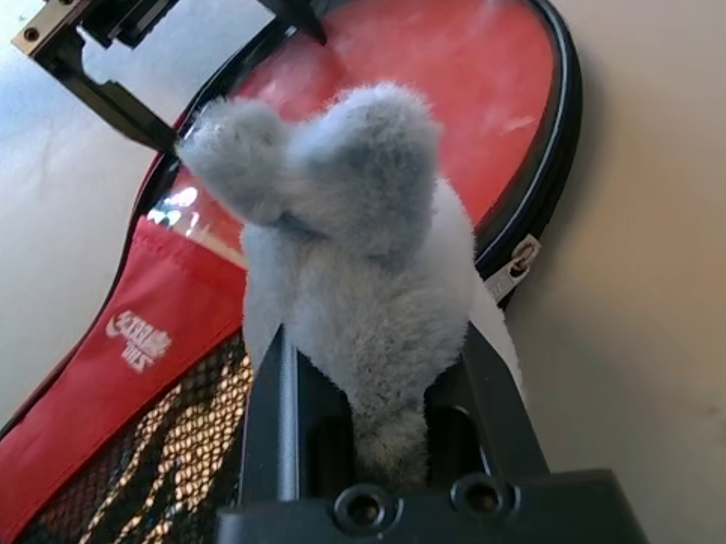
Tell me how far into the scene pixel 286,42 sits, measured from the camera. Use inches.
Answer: about 11.9 inches
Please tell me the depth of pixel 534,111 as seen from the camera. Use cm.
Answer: about 22.3 centimetres
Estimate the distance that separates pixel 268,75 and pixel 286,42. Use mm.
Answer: about 21 millimetres
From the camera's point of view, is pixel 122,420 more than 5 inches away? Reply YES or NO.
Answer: YES
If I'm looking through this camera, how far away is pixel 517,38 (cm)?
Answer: about 24.3 centimetres
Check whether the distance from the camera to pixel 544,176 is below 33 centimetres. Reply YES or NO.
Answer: YES
